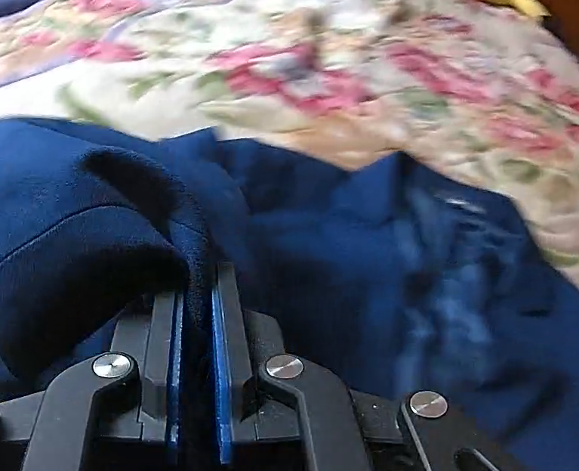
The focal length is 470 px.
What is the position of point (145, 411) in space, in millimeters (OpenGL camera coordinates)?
(-23, -31, -74)

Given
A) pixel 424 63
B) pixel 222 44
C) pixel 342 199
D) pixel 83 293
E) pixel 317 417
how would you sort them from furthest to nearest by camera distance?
pixel 424 63 > pixel 222 44 > pixel 342 199 > pixel 83 293 > pixel 317 417

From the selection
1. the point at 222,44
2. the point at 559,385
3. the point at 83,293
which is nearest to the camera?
the point at 83,293

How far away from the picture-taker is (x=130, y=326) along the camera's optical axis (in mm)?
91

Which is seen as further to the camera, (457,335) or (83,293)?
(457,335)

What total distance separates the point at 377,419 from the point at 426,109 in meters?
0.625

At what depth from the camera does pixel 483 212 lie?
40.6 centimetres

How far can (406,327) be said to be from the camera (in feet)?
0.976

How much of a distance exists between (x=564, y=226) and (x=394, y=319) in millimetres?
329

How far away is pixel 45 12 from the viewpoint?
0.527m

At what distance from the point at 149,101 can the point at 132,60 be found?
0.331 ft

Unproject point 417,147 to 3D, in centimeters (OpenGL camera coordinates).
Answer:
(15.4, 9.7, -53.6)

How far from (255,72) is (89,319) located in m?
0.499

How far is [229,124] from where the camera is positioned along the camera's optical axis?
1.467 feet

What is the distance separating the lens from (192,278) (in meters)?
0.108

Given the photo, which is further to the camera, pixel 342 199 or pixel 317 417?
pixel 342 199

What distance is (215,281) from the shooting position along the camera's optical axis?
0.108 m

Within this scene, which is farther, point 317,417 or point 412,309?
point 412,309

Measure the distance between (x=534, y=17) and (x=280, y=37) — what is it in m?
0.922

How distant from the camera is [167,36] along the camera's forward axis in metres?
0.571

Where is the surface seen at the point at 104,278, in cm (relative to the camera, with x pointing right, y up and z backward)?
(-4.0, -1.0, -9.8)

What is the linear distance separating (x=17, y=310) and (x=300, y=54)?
1.979 ft

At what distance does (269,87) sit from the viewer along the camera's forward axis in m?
0.529
